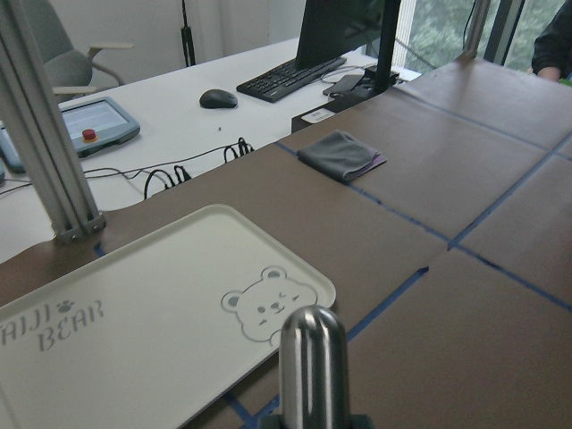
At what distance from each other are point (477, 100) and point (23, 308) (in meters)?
1.120

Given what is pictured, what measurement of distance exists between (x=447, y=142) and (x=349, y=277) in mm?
497

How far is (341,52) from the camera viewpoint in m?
1.164

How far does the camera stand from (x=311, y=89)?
1.395 metres

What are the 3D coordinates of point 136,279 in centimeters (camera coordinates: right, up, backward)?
(-20.4, -8.5, -56.6)

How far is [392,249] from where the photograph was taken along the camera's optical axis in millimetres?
637

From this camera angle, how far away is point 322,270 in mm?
597

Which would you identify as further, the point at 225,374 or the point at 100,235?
the point at 100,235

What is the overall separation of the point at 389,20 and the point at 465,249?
0.713 m

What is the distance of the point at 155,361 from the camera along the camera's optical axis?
0.470 meters

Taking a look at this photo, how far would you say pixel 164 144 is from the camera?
107.6cm

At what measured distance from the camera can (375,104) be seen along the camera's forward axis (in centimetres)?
107.5

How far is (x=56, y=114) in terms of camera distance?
1.685ft

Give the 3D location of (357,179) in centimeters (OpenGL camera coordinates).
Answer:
(13.4, 7.1, -78.6)

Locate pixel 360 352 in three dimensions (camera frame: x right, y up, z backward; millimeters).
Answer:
(88, -161, -493)

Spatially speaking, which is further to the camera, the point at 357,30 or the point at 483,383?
the point at 357,30

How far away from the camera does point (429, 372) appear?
1.565 feet

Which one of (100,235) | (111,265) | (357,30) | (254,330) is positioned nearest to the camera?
(254,330)

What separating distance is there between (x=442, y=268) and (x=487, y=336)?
0.119 m

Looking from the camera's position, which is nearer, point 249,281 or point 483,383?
point 483,383

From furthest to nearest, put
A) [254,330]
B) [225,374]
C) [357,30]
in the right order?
[357,30] → [254,330] → [225,374]

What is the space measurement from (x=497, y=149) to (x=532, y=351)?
53.2 cm

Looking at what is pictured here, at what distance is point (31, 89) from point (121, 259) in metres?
0.245
